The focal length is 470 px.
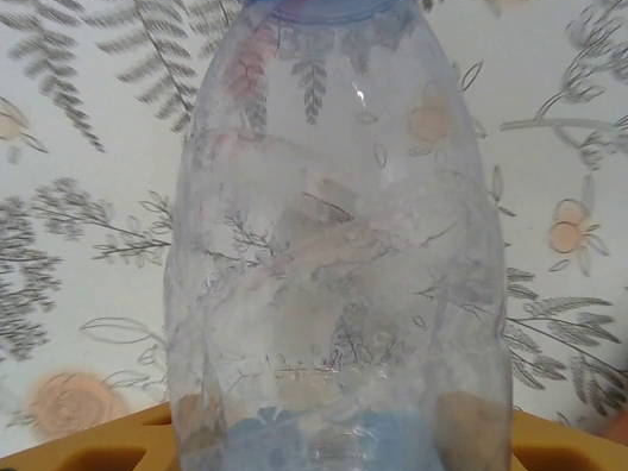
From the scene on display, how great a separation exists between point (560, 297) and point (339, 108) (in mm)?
95

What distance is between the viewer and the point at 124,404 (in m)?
0.150

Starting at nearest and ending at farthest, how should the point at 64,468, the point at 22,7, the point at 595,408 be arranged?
the point at 64,468 → the point at 22,7 → the point at 595,408

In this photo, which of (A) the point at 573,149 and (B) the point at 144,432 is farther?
(A) the point at 573,149

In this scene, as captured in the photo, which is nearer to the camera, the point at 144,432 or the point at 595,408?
the point at 144,432

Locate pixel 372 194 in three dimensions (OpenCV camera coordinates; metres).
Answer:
(0.017, -0.012, 0.138)

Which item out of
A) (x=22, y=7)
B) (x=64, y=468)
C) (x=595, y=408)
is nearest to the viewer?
(x=64, y=468)

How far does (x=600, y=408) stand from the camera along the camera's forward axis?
158mm

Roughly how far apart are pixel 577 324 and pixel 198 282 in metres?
0.125

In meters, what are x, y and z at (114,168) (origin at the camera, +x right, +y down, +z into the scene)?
(-0.059, -0.020, 0.141)

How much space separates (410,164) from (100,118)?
3.63 inches

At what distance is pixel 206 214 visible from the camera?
5.52 inches

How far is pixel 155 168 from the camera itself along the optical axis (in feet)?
0.463

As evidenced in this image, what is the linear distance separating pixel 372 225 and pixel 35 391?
11.9 centimetres

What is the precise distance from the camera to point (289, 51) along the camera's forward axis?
136 mm

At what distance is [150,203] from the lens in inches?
5.60

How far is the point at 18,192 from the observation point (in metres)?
0.140

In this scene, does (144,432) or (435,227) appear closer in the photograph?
(144,432)

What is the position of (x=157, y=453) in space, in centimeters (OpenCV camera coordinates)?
(-2.3, 3.2, 6.8)

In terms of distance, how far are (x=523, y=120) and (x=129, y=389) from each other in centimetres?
15.1

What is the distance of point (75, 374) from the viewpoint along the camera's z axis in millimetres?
148

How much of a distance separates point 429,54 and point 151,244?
3.99 inches

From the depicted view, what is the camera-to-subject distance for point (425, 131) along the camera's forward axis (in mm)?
140
